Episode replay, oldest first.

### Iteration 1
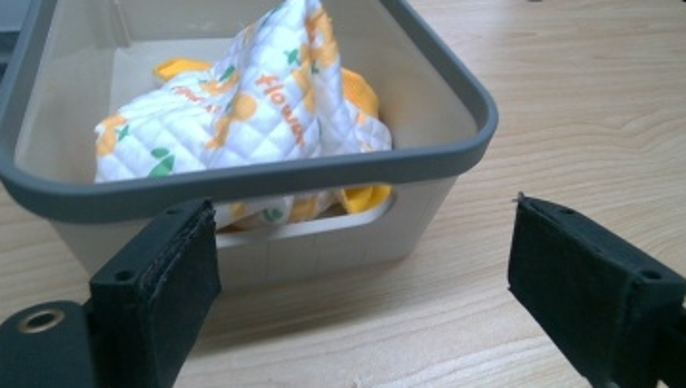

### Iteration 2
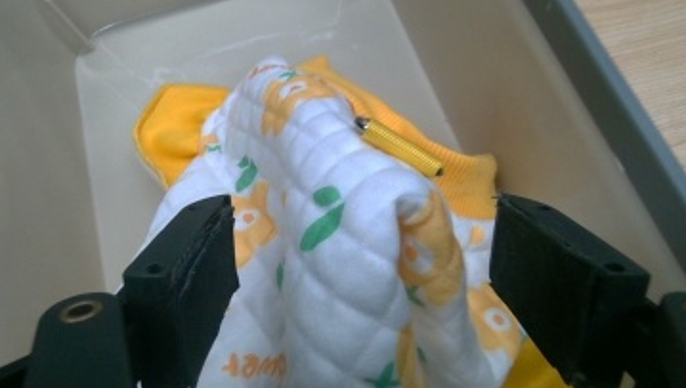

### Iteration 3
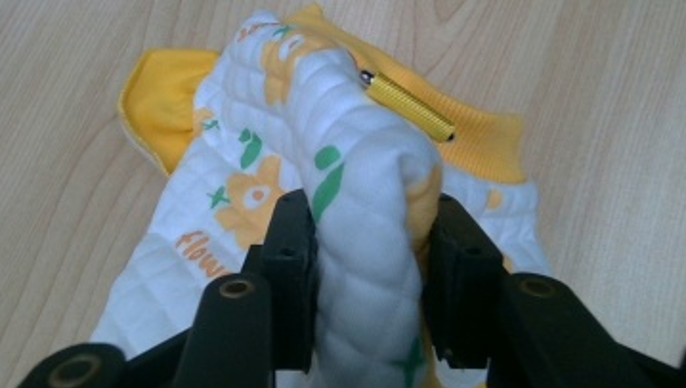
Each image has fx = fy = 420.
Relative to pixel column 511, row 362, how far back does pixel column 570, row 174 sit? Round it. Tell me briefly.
Roughly 4 in.
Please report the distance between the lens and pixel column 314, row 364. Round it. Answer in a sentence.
I'd estimate 3 in.
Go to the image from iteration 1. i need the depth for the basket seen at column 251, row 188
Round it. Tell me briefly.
Estimated at 5 in.
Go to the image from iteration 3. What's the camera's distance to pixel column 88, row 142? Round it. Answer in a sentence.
It's roughly 7 in from the lens.
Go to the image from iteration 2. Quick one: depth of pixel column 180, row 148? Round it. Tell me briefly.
Close to 7 in.
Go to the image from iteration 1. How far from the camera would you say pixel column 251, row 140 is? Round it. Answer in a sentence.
That's 6 in.
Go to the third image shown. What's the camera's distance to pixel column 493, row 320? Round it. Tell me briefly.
Roughly 3 in.
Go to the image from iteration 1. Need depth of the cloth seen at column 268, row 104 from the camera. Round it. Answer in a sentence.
It's 6 in away.
